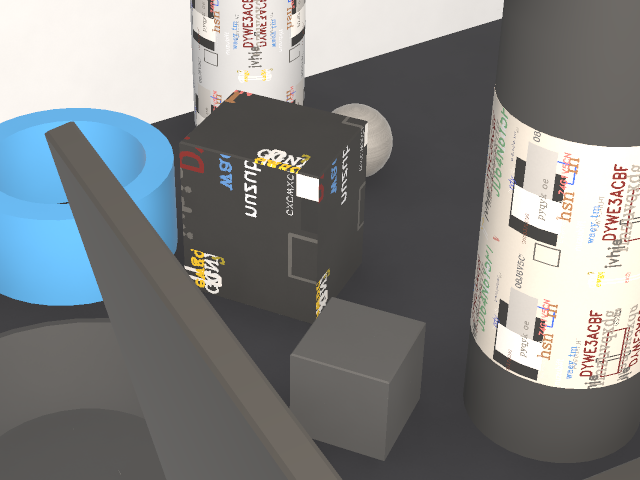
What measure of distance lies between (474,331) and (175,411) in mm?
241

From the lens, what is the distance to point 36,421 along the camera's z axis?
56.8 centimetres

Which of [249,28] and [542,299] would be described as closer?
[542,299]

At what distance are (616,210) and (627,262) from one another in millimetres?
25

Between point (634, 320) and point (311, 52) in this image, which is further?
point (311, 52)

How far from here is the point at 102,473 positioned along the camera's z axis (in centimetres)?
54.4

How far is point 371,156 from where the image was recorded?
2.338 ft

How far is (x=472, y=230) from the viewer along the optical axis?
0.697 meters

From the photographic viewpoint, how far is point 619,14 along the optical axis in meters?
0.452

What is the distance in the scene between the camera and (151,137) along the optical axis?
673 millimetres

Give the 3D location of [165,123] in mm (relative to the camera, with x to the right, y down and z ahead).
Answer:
(-88, -66, 780)

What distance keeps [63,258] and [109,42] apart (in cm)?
26.3

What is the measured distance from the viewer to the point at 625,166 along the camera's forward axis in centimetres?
47.9

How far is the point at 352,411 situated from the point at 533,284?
0.301 feet

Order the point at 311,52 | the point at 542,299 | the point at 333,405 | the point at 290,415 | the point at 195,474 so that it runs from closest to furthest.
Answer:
the point at 290,415, the point at 195,474, the point at 542,299, the point at 333,405, the point at 311,52

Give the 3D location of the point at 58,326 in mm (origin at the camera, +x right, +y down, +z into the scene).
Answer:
(-112, 37, 588)

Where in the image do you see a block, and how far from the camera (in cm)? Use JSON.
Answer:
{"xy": [357, 377], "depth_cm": 53.9}

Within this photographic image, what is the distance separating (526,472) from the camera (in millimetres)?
555
